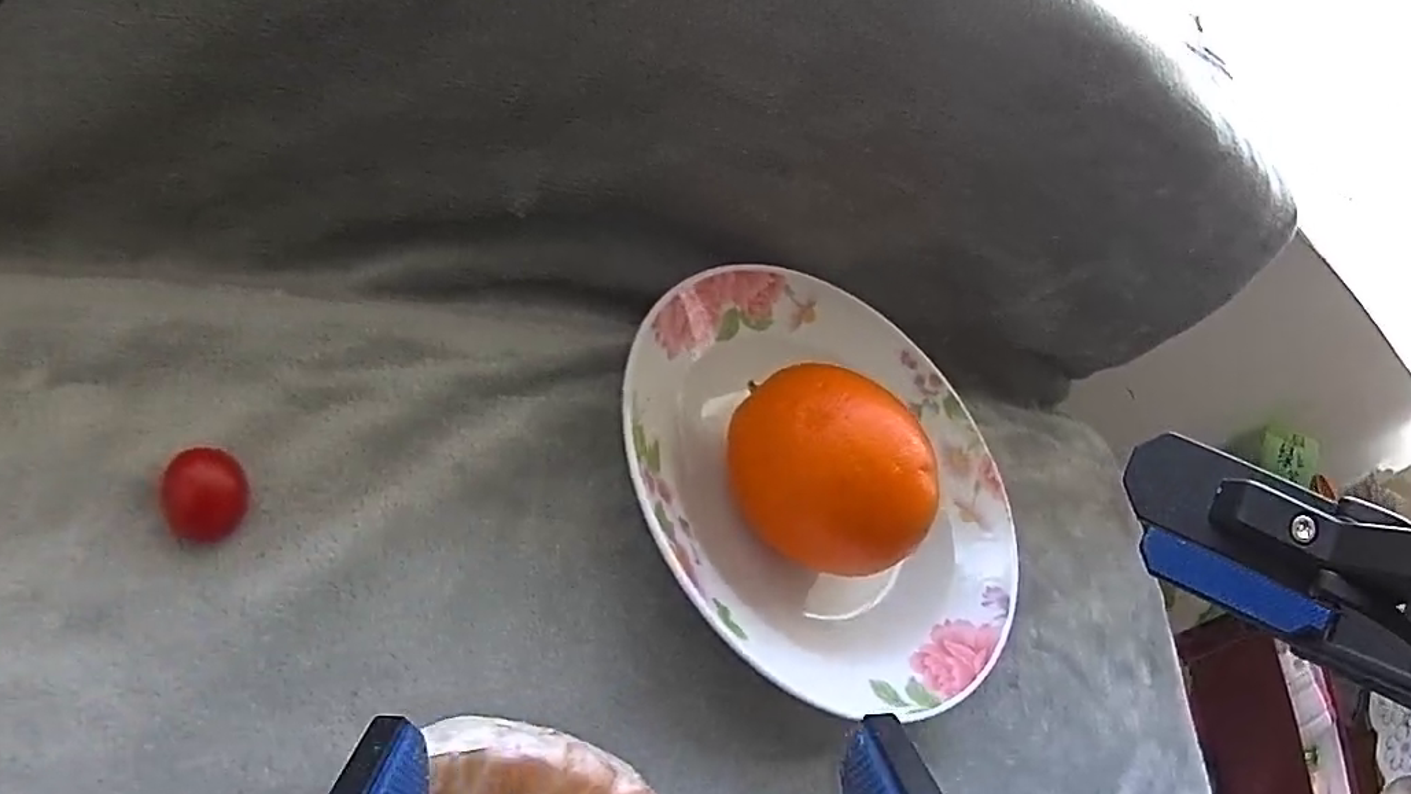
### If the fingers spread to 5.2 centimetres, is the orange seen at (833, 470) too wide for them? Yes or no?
Yes

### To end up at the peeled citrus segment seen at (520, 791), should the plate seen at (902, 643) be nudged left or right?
Left

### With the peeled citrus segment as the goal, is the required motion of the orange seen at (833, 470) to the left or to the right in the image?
Left

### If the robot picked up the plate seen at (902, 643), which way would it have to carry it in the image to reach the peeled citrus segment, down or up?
Down

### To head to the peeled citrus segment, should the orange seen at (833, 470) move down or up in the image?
Down

